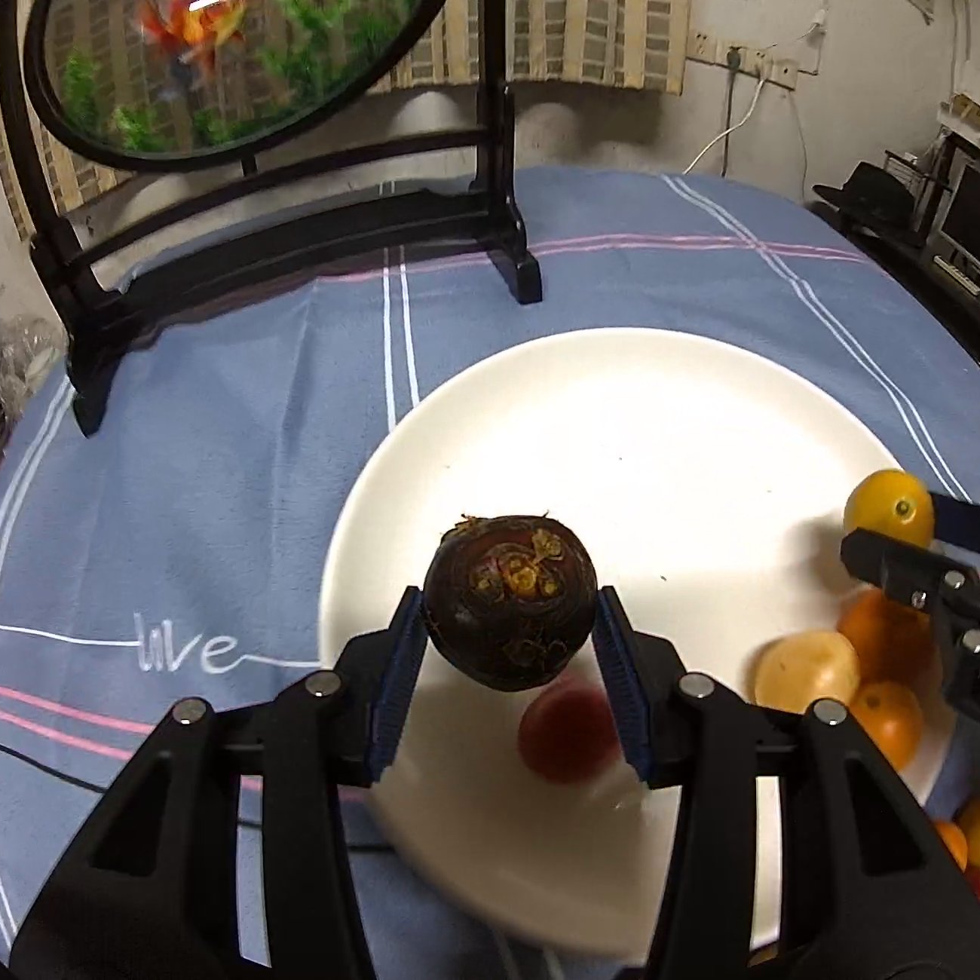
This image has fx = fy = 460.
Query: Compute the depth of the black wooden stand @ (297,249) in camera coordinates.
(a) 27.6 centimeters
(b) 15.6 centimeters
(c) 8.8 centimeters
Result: a
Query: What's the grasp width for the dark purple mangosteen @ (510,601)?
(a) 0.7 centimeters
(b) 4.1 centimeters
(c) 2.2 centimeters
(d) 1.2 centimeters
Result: b
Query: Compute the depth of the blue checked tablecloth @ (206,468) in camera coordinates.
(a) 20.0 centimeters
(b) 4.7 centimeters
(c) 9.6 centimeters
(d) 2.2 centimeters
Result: a
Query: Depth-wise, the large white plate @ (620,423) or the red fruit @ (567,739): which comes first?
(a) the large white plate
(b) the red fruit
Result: b
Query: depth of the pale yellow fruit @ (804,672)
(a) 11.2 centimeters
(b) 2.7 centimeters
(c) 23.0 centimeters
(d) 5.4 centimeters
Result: a
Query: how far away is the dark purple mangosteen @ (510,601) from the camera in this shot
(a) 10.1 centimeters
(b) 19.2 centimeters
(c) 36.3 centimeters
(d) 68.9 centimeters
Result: a
